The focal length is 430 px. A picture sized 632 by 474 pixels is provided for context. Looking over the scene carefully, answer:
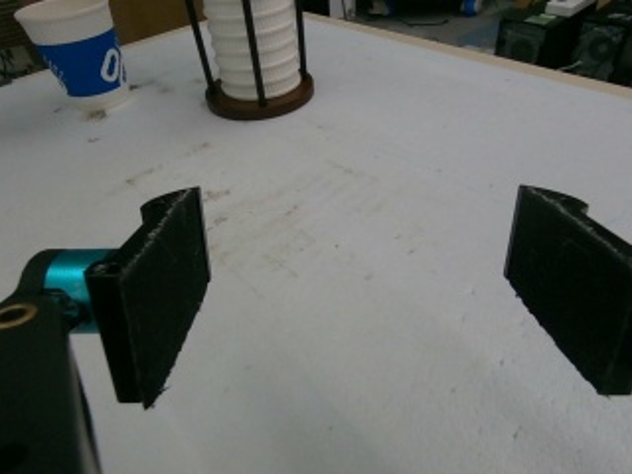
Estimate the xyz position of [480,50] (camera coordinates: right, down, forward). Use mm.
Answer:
(898, -1017, 2309)

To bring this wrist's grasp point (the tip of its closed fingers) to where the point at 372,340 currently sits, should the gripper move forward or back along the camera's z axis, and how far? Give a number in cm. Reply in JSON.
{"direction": "forward", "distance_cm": 9.6}

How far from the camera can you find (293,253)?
259 millimetres

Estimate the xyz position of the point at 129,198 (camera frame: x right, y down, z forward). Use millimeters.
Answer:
(-137, -28, 317)

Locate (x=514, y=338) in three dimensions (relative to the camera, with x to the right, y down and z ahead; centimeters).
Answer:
(9.5, 4.9, 20.2)

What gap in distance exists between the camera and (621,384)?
0.245 feet

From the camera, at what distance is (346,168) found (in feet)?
1.05

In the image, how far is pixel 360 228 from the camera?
271mm

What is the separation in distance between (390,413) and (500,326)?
7.2 cm

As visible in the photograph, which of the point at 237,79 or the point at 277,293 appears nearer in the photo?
the point at 277,293

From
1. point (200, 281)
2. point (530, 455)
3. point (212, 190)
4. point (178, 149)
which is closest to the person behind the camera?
point (200, 281)

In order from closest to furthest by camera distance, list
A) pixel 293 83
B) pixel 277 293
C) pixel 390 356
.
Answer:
pixel 390 356
pixel 277 293
pixel 293 83

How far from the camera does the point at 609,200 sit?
27.0 cm

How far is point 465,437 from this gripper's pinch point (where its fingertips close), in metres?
0.11

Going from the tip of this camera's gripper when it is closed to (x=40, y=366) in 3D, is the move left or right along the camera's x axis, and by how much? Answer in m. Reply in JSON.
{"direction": "left", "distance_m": 0.047}

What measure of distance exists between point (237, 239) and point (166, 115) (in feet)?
0.69

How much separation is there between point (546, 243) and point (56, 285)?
10.0 cm

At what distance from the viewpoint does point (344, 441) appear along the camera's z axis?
174 millimetres

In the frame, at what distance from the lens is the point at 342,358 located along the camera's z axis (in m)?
0.20

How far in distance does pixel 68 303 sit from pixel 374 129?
319 mm

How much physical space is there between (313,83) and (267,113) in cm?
6.4

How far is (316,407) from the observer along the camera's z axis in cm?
18.6

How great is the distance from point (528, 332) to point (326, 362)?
9.8 centimetres

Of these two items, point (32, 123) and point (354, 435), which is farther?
point (32, 123)

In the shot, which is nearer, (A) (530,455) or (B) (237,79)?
(A) (530,455)

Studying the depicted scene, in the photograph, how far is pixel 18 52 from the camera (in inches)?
72.94

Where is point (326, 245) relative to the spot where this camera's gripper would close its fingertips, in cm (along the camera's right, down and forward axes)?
(-0.4, -0.1, 14.9)
